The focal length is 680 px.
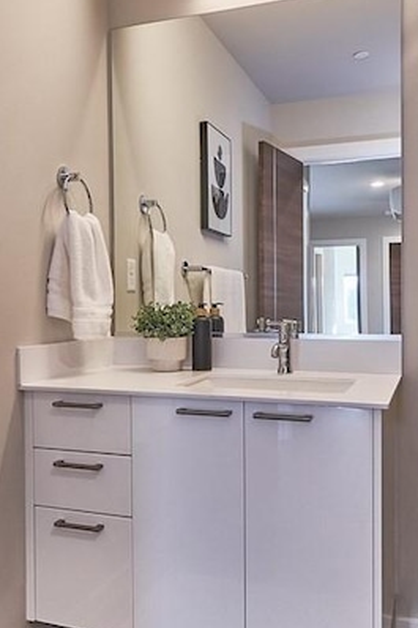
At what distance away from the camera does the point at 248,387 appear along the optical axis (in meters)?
2.05

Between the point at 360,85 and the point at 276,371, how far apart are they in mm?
947

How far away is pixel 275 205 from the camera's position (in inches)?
89.9

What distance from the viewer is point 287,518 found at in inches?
65.6

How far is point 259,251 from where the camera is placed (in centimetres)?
229

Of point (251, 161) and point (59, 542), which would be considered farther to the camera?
point (251, 161)

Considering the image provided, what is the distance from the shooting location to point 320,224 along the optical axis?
2242mm

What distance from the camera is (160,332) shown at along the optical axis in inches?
86.8

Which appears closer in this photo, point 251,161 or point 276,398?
point 276,398

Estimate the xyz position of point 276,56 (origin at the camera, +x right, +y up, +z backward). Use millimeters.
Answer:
(223, 858, -2249)

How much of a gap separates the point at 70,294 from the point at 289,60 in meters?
1.05

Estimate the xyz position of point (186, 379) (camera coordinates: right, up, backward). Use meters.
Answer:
(-0.07, -0.20, -2.08)

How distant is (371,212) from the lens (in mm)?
2166

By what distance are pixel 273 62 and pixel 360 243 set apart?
2.22ft

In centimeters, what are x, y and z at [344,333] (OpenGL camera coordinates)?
(44, -6, -221)

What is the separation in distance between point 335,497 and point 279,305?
790 millimetres

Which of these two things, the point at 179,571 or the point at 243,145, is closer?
the point at 179,571

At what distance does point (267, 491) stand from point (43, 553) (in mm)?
695

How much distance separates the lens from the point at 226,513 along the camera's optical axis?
1.72 metres

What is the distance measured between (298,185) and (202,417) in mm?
930

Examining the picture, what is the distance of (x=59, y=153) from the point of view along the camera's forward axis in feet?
6.87
